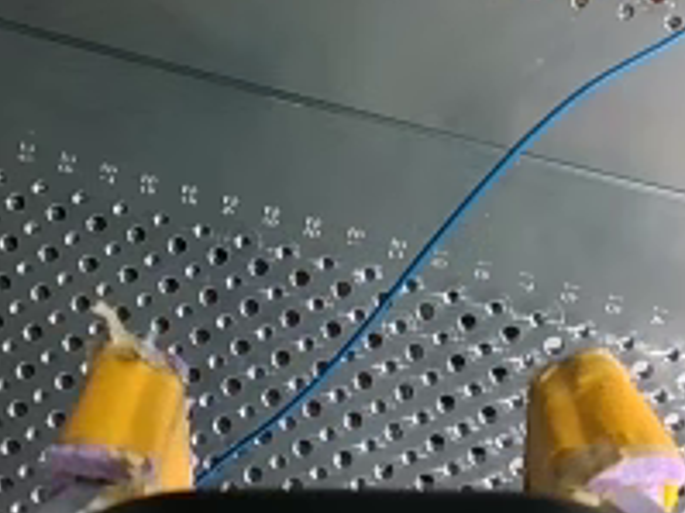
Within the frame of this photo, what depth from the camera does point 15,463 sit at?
515 mm

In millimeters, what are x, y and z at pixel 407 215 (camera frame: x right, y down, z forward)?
(30, -19, 466)

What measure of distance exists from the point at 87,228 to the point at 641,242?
253 mm

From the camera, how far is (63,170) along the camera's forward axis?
484 mm

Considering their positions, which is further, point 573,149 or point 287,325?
point 287,325

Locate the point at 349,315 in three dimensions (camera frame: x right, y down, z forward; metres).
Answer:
(0.003, 0.027, 0.479)

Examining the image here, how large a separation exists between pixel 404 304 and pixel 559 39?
13.6 cm

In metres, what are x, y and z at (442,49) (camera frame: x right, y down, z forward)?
(0.044, -0.090, 0.450)

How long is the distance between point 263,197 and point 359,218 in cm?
4.5

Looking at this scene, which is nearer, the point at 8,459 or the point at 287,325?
the point at 287,325

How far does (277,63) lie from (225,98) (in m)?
0.029

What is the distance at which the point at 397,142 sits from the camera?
46.1 centimetres

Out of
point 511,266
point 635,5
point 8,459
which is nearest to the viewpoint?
point 635,5

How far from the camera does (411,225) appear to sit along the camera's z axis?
1.532ft

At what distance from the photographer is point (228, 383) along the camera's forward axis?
49.6 centimetres

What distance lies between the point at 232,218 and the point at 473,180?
112 mm

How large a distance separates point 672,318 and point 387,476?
15.0 centimetres

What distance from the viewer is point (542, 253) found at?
18.17 inches

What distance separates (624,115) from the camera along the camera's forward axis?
0.445 metres

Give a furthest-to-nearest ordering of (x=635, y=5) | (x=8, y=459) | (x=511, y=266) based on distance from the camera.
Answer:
(x=8, y=459) → (x=511, y=266) → (x=635, y=5)

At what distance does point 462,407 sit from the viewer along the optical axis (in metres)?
0.480

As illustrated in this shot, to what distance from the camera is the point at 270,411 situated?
49.3 centimetres
